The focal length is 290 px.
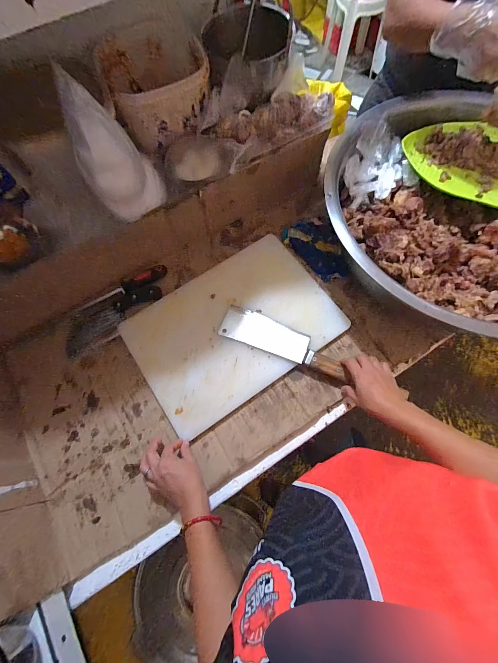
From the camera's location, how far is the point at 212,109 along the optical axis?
25.70 inches

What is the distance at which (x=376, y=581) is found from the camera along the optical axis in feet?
0.67

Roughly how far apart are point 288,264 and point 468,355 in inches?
49.20

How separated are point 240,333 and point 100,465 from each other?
38.8cm

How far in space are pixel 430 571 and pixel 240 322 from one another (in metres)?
0.52

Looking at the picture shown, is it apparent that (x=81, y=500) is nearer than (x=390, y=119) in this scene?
Yes

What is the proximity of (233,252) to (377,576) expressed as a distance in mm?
706

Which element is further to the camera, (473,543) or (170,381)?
(170,381)

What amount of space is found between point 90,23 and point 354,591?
0.97 metres

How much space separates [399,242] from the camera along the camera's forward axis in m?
0.60

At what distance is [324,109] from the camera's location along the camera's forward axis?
0.70 metres

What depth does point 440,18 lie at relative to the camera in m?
0.53

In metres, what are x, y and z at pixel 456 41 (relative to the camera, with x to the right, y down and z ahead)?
(0.382, -0.533, 0.530)

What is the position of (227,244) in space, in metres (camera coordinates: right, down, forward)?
(-0.056, -0.229, 0.767)

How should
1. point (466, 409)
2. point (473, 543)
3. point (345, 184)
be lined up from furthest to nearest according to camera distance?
1. point (466, 409)
2. point (345, 184)
3. point (473, 543)

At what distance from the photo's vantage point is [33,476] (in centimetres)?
56.6

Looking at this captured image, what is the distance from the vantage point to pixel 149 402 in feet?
2.09

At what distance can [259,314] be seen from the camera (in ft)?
2.17

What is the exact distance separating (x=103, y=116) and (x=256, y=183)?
0.35 meters

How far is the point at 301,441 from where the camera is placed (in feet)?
1.92

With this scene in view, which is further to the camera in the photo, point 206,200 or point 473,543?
point 206,200

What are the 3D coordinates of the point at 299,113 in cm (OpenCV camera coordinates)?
(12.0, -51.7, 68.8)

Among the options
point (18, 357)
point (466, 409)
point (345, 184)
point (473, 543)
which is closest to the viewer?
point (473, 543)
